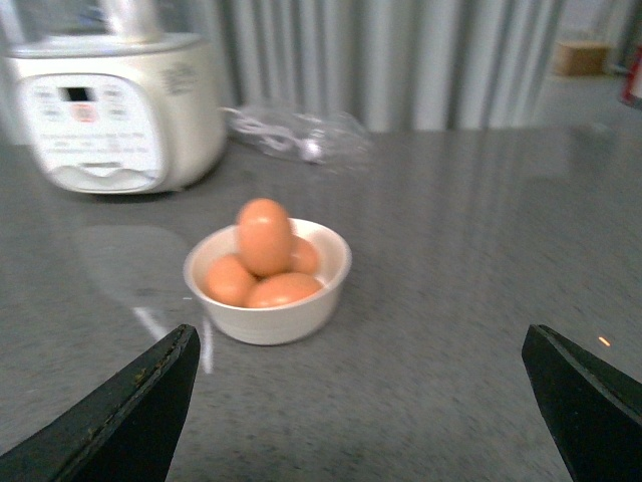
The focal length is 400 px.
Whats the length of the egg near (279, 290)
A. 1.0 in
B. 0.3 in
C. 2.0 in
D. 0.5 in
C
How far off is the egg near (279, 290) from the white bowl near (279, 325)?
A. 0.9 in
B. 3.7 in
C. 7.5 in
D. 1.9 in
A
